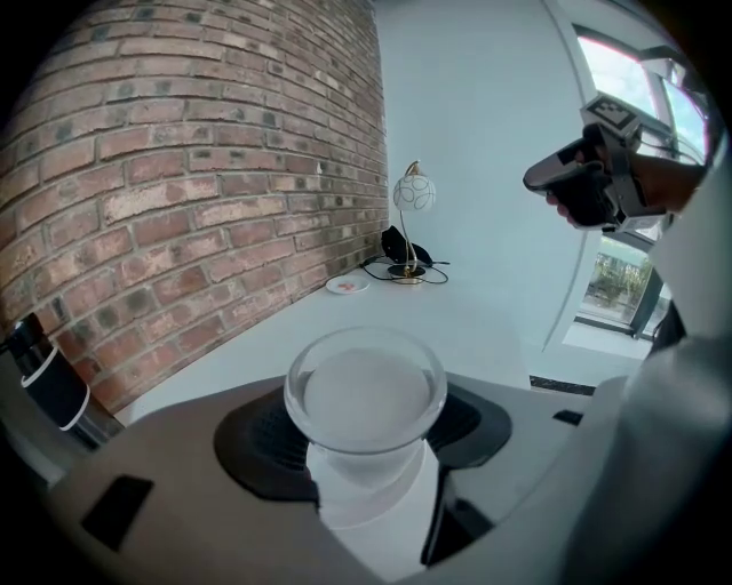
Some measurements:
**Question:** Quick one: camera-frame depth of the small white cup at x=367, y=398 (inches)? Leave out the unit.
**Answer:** 2.9

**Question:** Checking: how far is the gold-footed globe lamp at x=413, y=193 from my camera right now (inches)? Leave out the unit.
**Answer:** 17.4

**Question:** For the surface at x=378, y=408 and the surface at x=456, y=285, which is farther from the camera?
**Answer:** surface at x=456, y=285

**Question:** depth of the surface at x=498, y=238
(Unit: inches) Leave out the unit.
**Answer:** 27.8

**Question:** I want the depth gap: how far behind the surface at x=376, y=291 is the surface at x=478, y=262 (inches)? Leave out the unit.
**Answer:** 9.2

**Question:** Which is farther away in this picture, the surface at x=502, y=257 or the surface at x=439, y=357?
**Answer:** surface at x=502, y=257

